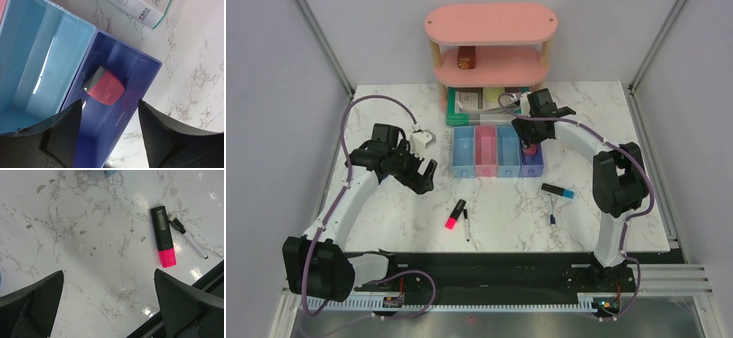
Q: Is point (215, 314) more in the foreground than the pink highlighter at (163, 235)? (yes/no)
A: yes
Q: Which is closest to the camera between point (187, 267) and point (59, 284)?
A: point (59, 284)
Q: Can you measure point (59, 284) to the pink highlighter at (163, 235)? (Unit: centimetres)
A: 19.4 centimeters
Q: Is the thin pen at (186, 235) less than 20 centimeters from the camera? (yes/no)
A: no
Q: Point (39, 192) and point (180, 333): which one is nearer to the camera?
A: point (180, 333)
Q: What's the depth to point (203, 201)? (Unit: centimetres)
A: 27.5 centimeters
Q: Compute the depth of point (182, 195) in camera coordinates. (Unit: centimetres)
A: 26.9 centimeters
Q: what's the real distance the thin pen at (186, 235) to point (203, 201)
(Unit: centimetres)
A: 6.4 centimeters
